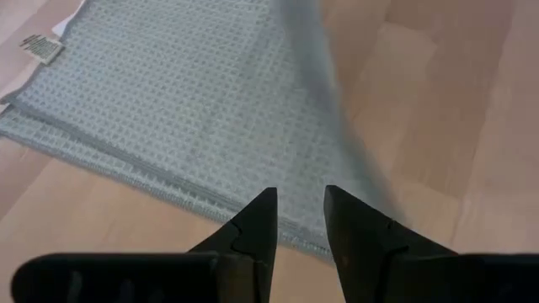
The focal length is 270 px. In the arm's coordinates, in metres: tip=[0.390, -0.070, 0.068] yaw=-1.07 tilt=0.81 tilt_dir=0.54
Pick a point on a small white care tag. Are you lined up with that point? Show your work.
Small white care tag: pixel (41, 48)
Spot straight below the gripper: (292, 234)
Offset right in the picture ≈ -0.238 m
Offset up in the picture ≈ 0.177 m
Picture right, in the arm's axes = (cos(yaw), sin(yaw)) = (cos(-1.07), sin(-1.07)) = (0.480, -0.877)
Picture up, in the arm's axes = (-sin(yaw), cos(yaw)) = (0.877, 0.480)
Move = offset right × picture right + offset up × picture up = -0.238 × (0.480, -0.877) + 0.177 × (0.877, 0.480) = (0.041, 0.294) m
Target = tip + move = (0.390, -0.070) + (0.041, 0.294) = (0.431, 0.224) m
Length of the move = √(0.041² + 0.294²) = 0.297 m
Lined up (within 0.02 m)? 0.297 ≥ 0.02, so no
